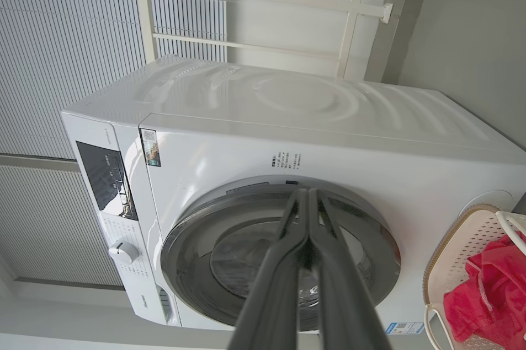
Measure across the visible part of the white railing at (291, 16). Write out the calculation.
Real span ≈ 93.4 cm
Edge pixels: (140, 16), (389, 16)
Span in pixels = 389 - 140 = 249 px
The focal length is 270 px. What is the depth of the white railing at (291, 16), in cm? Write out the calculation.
Depth = focal length · real span / span in pixels = 270 · 93.4 / 249 = 101.3 cm
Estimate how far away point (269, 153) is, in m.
0.414
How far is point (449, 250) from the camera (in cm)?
52.6
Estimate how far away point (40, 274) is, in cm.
196.4
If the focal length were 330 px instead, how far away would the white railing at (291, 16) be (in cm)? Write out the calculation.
Depth = focal length · real span / span in pixels = 330 · 93.4 / 249 = 123.8 cm
